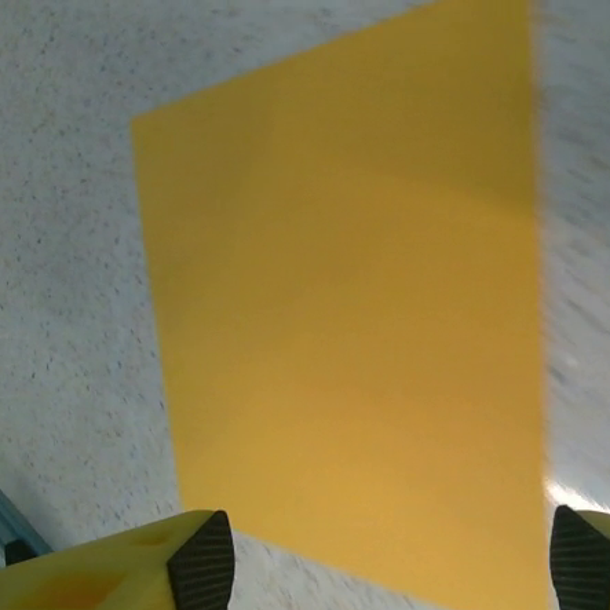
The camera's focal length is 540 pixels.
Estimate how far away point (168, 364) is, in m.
0.27
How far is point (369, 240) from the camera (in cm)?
18.1
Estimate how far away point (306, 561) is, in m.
0.23
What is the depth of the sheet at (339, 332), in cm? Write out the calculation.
Actual size ~ 19.3 cm
Edge pixels: (332, 42), (346, 569)
Apparent size = sqrt((346 - 332)**2 + (569 - 42)**2) = 527 px
Depth = focal length * actual size / apparent size = 540 * 19.3 / 527 = 19.8 cm
